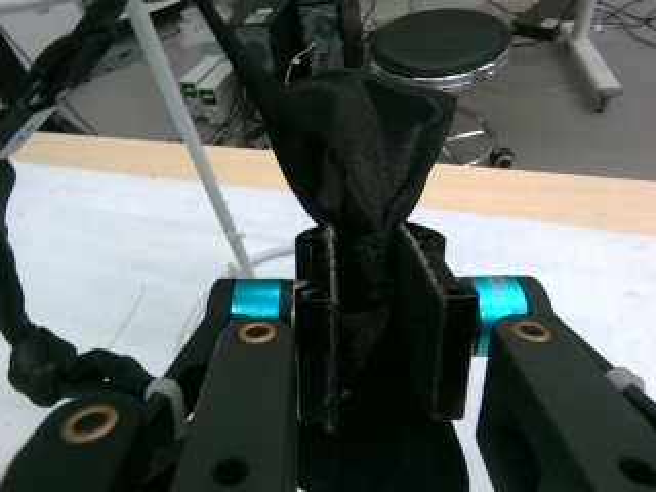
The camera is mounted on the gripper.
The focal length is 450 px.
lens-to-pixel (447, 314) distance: 7.7 centimeters
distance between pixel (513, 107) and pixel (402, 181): 159.0 centimeters
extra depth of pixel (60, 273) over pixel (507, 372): 26.2 centimeters
